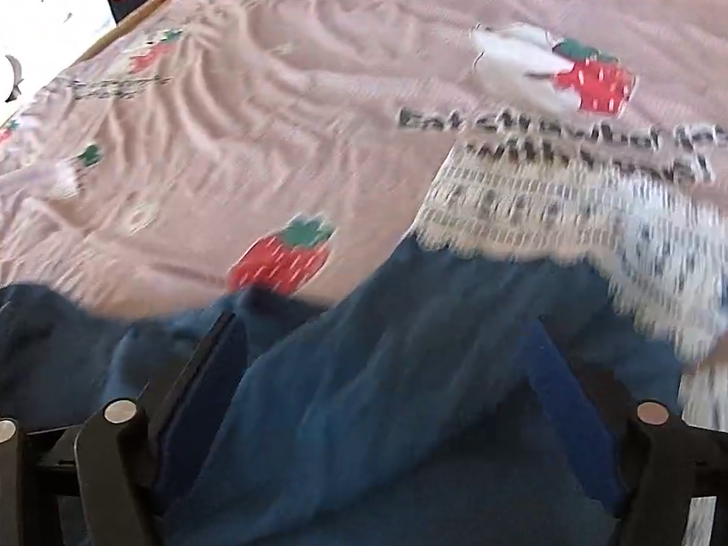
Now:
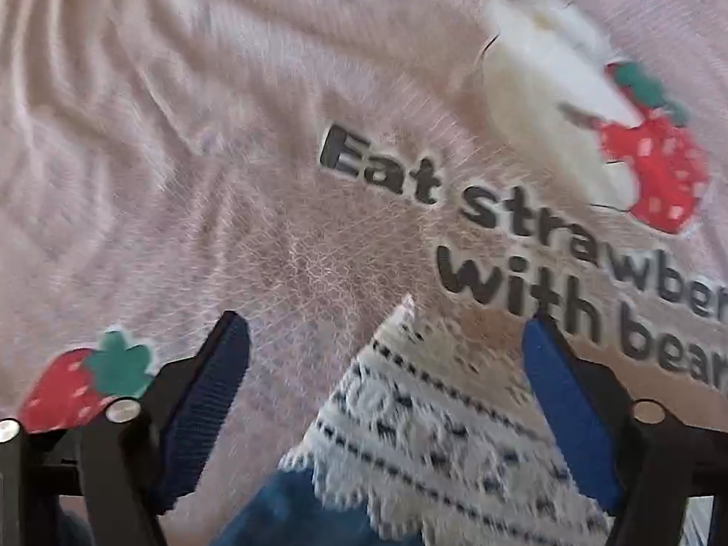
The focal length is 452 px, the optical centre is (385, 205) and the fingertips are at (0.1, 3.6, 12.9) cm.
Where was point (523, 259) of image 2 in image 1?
[515, 139]
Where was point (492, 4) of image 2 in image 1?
[477, 36]
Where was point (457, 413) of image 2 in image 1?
[488, 183]
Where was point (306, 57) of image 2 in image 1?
[379, 86]
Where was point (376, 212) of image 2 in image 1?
[432, 138]
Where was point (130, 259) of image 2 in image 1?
[301, 185]
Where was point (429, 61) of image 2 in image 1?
[447, 71]
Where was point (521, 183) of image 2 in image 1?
[507, 108]
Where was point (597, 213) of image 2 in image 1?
[557, 114]
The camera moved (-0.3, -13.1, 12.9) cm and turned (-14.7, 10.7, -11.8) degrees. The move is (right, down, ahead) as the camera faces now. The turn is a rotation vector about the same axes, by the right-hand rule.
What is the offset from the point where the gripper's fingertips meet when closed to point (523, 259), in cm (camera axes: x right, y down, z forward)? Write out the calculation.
Match in image 1: (515, 139)
Lens distortion: small
Without the rotation = (515, 139) rotated by (14.7, -10.7, 11.8) degrees = (456, 40)
Shift in y = 40 - 259 = -219 px
Pixels from centre = 40 - 205 = -165 px
Depth = (focal length × move down - pixels from centre × move ahead) / shift = (452 × (-13.1) - (-165) × 12.9) / (-219) = (-5921.2 - (-2128.5)) / (-219) = -3792.7 / (-219) = 17.3 cm
Right of the camera ≈ 5.5 cm
Down from the camera ≈ 2.1 cm
From the fingertips = (right, down, depth) - fingertips = (5.5, 2.1, 17.3) - (0.1, 3.6, 12.9) = (5.4, -1.5, 4.4) cm
Is that point where the fingertips would close? no
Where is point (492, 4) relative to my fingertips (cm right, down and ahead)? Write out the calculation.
Match in image 1: (477, 36)
Lens distortion: significant, but it mostly cancels in the depth
Without the rotation = (477, 36) rotated by (14.7, -10.7, 11.8) degrees = (447, -88)
Shift in y = -88 - 4 = -92 px
Pixels from centre = -88 - 205 = -293 px
Depth = (focal length × move down - pixels from centre × move ahead) / shift = (452 × (-13.1) - (-293) × 12.9) / (-92) = (-5921.2 - (-3779.7)) / (-92) = -2141.5 / (-92) = 23.3 cm
Right of the camera ≈ 6.0 cm
Down from the camera ≈ -11.4 cm
From the fingertips = (right, down, depth) - fingertips = (6.0, -11.4, 23.3) - (0.1, 3.6, 12.9) = (5.9, -15.0, 10.4) cm
Is that point where the fingertips would close? no
